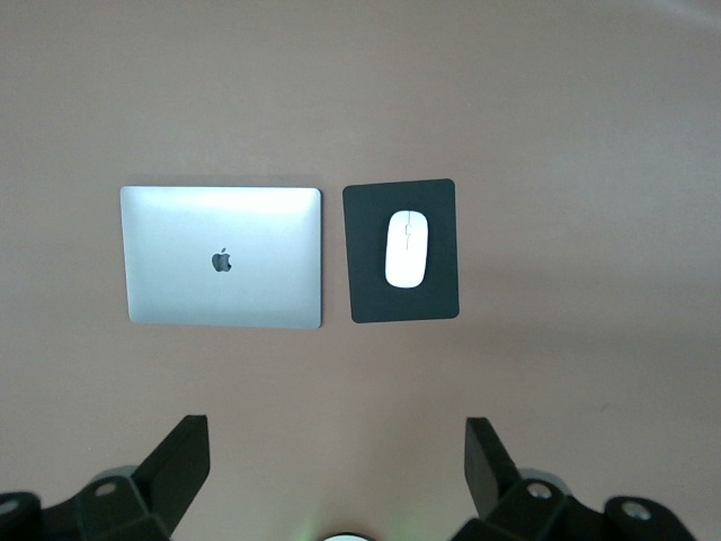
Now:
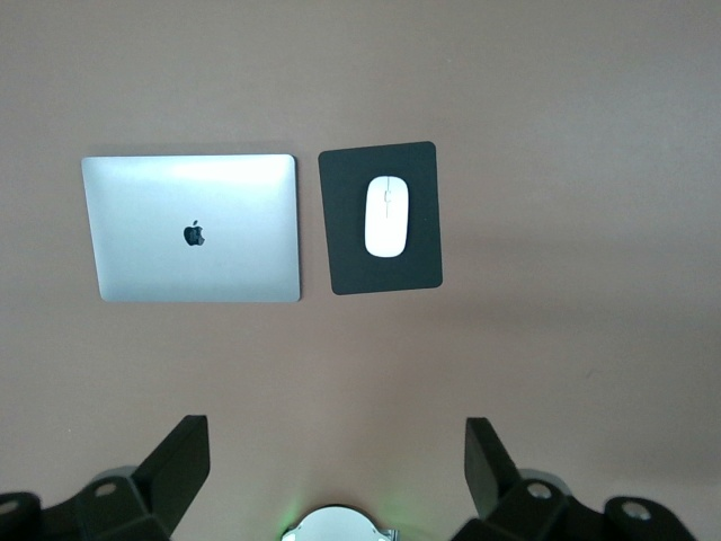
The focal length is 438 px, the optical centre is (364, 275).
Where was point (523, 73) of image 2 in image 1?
[538, 118]
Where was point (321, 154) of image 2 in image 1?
[346, 189]
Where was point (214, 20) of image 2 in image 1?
[251, 64]
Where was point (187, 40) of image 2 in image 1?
[225, 81]
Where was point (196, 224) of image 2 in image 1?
[224, 252]
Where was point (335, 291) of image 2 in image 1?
[354, 319]
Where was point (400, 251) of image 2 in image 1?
[419, 282]
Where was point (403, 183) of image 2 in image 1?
[423, 217]
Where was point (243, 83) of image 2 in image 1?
[275, 122]
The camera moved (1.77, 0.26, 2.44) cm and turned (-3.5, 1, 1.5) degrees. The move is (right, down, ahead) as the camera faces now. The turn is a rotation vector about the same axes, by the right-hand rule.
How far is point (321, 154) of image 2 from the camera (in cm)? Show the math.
In image 1: (346, 189)
Lens distortion: small
Corrected for the turn = (346, 189) rotated by (3.5, -1, -1.5) degrees = (335, 161)
Parallax in x = 335 - 321 = 14 px
Pixels from centre = 335 - 364 = -29 px
Depth = (focal length * move right - pixels from centre * move ahead) / parallax = (438 * 1.77 - (-29) * 2.44) / 14 = (775.26 - (-70.76)) / 14 = 846.02 / 14 = 60.4 cm
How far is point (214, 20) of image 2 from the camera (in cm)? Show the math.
In image 1: (251, 64)
Lens distortion: small
Corrected for the turn = (251, 64) rotated by (3.5, -1, -1.5) degrees = (233, 32)
Parallax in x = 233 - 214 = 19 px
Pixels from centre = 233 - 364 = -131 px
Depth = (focal length * move right - pixels from centre * move ahead) / parallax = (438 * 1.77 - (-131) * 2.44) / 19 = (775.26 - (-319.64)) / 19 = 1094.9 / 19 = 57.6 cm
